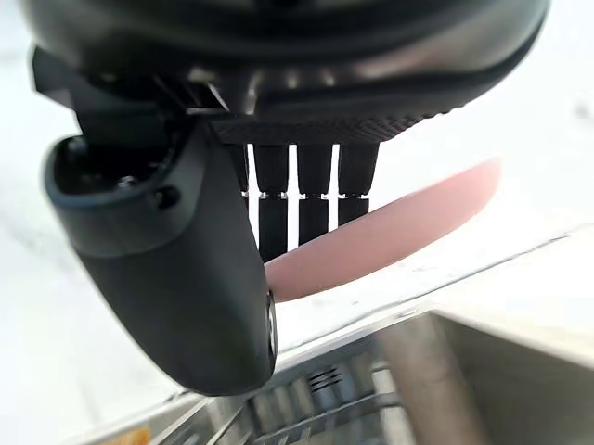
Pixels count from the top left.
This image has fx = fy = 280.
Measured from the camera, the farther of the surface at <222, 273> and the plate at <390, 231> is the plate at <390, 231>.
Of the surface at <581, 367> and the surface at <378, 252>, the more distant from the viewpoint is the surface at <581, 367>.
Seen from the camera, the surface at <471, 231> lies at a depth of 50.2 cm.
